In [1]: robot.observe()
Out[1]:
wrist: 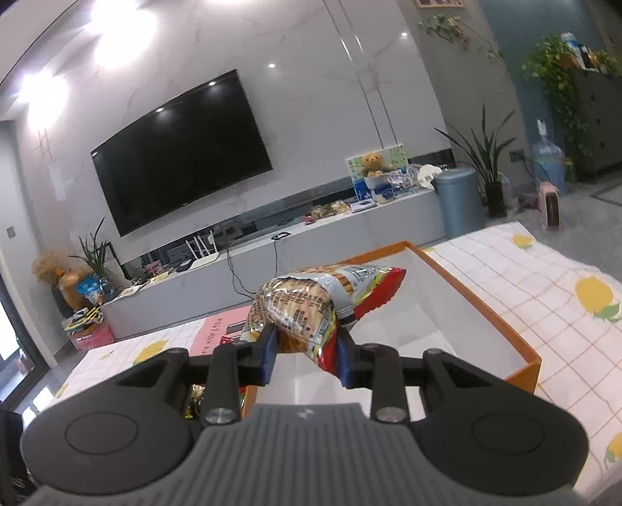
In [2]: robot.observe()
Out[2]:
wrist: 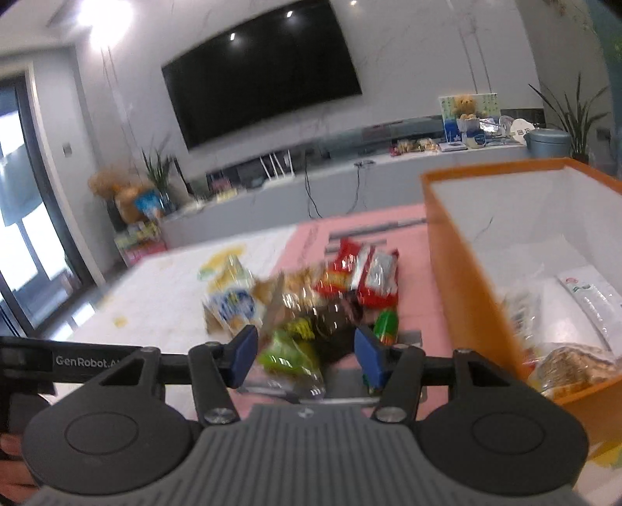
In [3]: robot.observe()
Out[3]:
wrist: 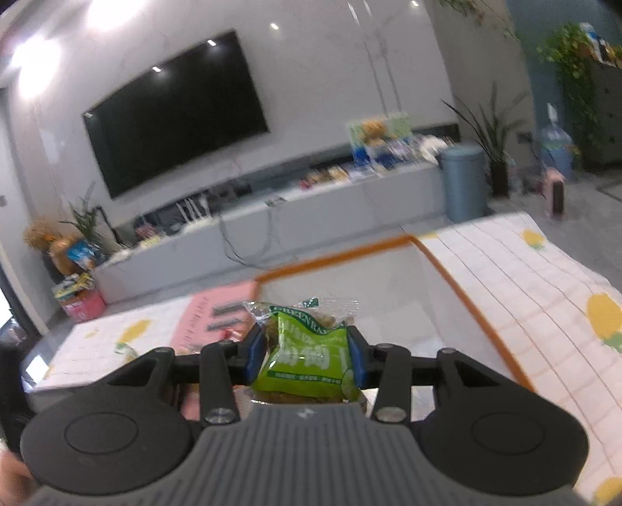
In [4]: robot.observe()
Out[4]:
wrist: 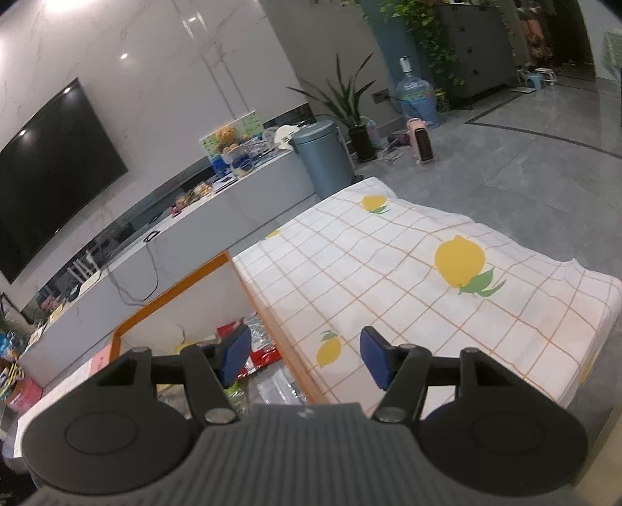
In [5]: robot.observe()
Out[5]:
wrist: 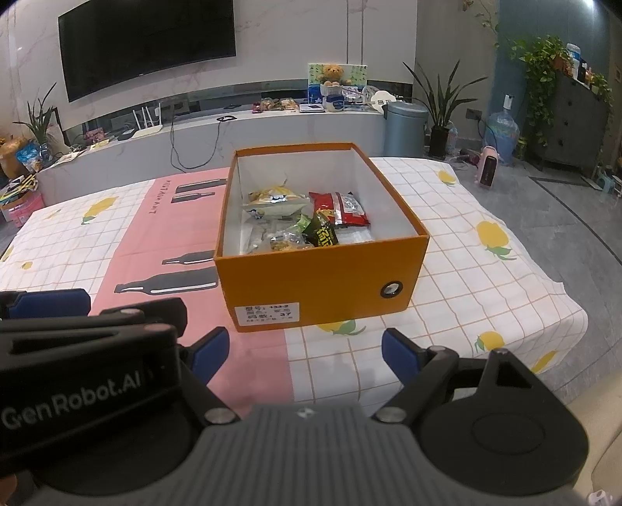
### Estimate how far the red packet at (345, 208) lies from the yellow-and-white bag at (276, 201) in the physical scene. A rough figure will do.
The segment joining the yellow-and-white bag at (276, 201) and the red packet at (345, 208) has a length of 0.1 m.

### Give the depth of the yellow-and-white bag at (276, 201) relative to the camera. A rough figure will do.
From the lens, the yellow-and-white bag at (276, 201) is about 0.4 m away.

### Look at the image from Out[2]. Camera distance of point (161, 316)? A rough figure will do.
Seen from the camera, point (161, 316) lies at a depth of 0.4 m.

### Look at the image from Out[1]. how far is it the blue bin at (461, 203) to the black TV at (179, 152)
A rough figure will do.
The blue bin at (461, 203) and the black TV at (179, 152) are 1.6 m apart.

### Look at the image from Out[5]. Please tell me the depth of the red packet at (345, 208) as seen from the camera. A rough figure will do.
Looking through the camera, the red packet at (345, 208) is about 0.5 m away.

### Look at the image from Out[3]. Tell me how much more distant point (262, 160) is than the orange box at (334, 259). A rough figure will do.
The offset in depth of point (262, 160) relative to the orange box at (334, 259) is 1.3 m.

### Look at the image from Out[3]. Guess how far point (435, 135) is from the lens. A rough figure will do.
Seen from the camera, point (435, 135) lies at a depth of 1.6 m.

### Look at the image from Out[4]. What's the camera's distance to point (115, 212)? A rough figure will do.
The image puts point (115, 212) at a depth of 1.4 m.

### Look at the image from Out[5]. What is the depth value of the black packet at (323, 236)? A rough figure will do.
The camera is separated from the black packet at (323, 236) by 0.4 m.

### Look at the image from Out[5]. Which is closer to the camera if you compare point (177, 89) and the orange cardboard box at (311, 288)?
Between point (177, 89) and the orange cardboard box at (311, 288), the lens is nearest to the orange cardboard box at (311, 288).

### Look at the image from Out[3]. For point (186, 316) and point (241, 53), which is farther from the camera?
Looking at point (186, 316) and point (241, 53), the one further back is point (241, 53).

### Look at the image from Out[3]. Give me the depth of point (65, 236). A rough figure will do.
The camera is separated from point (65, 236) by 1.8 m.

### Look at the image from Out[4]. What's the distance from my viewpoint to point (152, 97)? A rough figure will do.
Point (152, 97) is at a depth of 1.3 m.

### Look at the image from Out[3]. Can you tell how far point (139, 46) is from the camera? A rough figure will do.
Looking through the camera, point (139, 46) is about 1.2 m away.

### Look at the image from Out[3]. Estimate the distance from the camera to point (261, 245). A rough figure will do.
Looking through the camera, point (261, 245) is about 1.6 m away.

